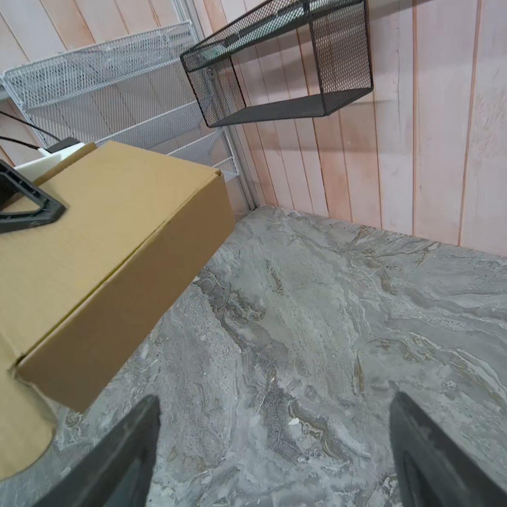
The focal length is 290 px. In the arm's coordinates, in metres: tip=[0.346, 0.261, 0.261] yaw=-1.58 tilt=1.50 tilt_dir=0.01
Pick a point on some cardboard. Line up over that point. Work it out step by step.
Cardboard: pixel (18, 316)
Spot straight below the gripper: below the image
Error right in the image ~ -0.131 m
Error up in the image ~ 0.059 m
Image right, in the arm's axes = (cos(yaw), sin(yaw)) = (cos(-1.58), sin(-1.58)) = (-0.009, -1.000)
Image up, in the arm's axes = (-sin(yaw), cos(yaw)) = (1.000, -0.009)
Move = error right * image right + error up * image up = -0.131 * (-0.009, -1.000) + 0.059 * (1.000, -0.009) = (0.060, 0.130) m
Target = tip + move = (0.346, 0.261) + (0.060, 0.130) = (0.406, 0.391) m
Distance to move = sqrt(0.060**2 + 0.130**2) = 0.143 m
Lined up before moving (within 0.02 m)? 0.143 >= 0.02, so no
